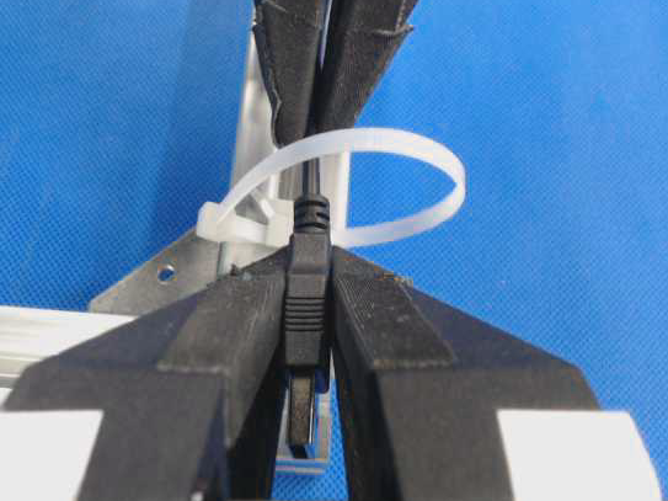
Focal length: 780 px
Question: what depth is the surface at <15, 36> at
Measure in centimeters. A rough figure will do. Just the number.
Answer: 24

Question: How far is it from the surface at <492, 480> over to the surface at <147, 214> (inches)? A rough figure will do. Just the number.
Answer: 7

